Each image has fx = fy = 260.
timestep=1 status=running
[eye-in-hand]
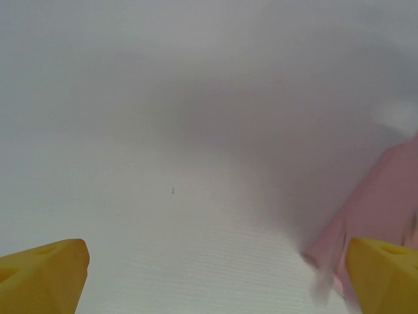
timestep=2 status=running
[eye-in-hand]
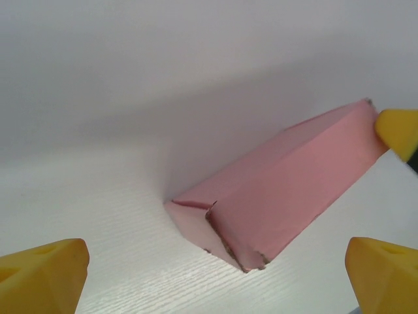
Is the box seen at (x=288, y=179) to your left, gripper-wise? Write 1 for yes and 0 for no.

0

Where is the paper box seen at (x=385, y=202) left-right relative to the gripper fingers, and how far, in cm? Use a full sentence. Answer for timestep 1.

The off-center distance of the paper box seen at (x=385, y=202) from the gripper centerline is 18.3 centimetres to the right.

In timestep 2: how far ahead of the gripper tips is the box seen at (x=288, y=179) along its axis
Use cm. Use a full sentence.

The forward distance from the fingertips along the gripper's axis to the box seen at (x=288, y=179) is 6.0 centimetres.

